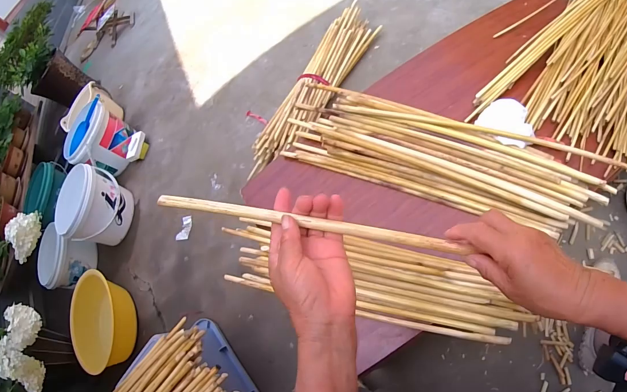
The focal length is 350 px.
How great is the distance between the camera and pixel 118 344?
944 mm

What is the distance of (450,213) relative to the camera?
1.795 feet

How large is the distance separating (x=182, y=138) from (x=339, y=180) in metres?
0.828

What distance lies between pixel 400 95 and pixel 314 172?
0.759 feet

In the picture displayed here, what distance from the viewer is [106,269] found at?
125.3 centimetres

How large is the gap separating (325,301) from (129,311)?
3.389ft

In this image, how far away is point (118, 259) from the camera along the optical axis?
1.230m

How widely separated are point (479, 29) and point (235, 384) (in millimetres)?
1019

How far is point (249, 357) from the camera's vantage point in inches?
34.85

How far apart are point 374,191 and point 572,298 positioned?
427mm

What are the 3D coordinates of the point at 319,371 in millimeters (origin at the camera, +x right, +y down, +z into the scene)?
(1, 148, 276)

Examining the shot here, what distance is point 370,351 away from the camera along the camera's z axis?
524mm

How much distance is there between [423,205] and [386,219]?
0.068 m

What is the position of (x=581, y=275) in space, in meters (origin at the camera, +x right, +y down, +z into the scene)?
(0.219, 0.060, 0.224)

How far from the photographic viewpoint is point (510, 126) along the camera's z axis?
0.513m

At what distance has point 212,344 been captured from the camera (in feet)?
2.853

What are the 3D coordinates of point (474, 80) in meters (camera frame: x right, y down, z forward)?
(0.297, -0.233, 0.606)

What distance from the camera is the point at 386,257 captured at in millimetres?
545
